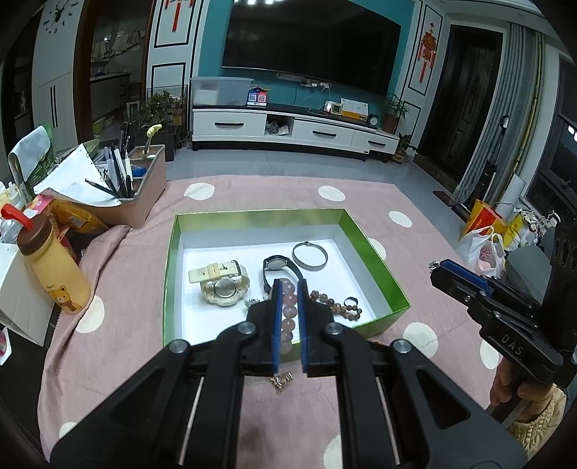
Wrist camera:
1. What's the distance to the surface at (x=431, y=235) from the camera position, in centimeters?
I'd say 50 cm.
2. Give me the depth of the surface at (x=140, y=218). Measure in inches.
I'd estimate 14 in.
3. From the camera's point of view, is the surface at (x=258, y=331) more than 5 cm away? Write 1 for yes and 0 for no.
1
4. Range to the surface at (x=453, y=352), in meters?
Roughly 0.25 m from the viewpoint.
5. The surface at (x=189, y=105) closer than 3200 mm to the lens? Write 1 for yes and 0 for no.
1
